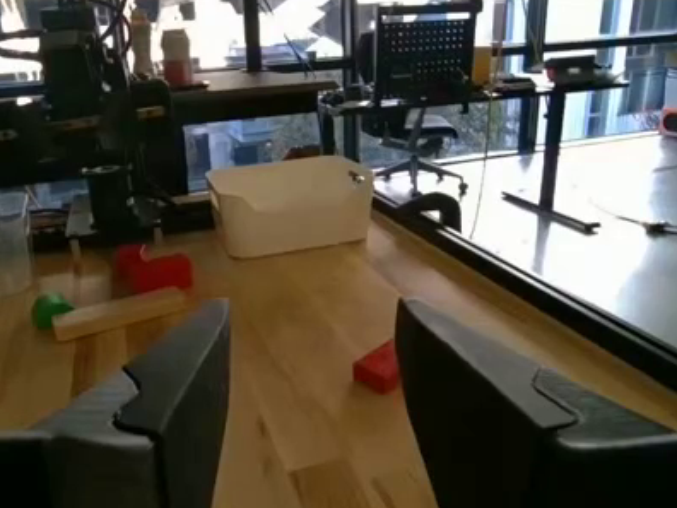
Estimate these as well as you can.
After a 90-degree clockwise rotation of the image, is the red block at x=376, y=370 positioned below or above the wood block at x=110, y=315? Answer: below
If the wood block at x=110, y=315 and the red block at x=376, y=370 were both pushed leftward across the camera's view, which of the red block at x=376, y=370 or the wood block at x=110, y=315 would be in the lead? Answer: the wood block
